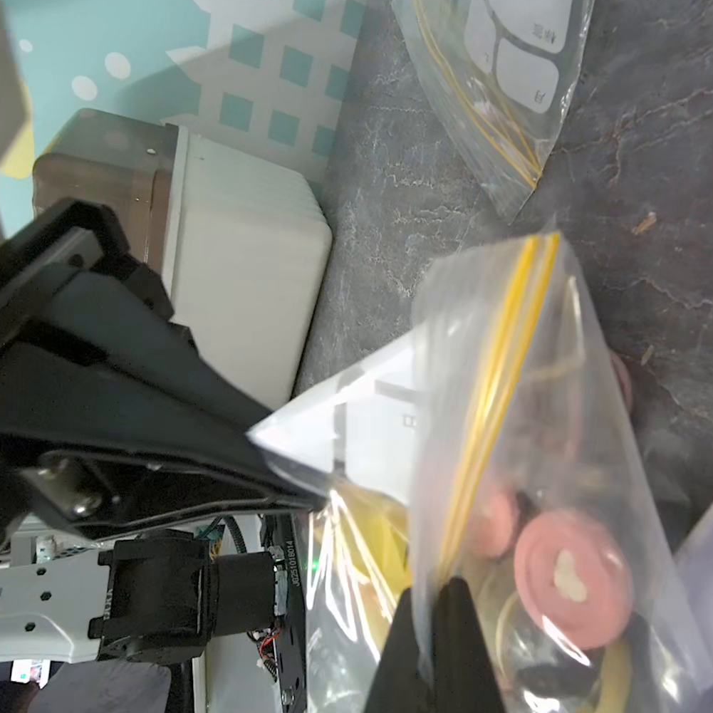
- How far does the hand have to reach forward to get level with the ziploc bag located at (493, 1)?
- About 6.0 in along the axis.
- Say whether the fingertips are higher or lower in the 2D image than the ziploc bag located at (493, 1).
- In the 2D image, the fingertips appear lower than the ziploc bag located at (493, 1).
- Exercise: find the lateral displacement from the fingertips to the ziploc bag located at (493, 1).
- From here, 0.9 in to the right.
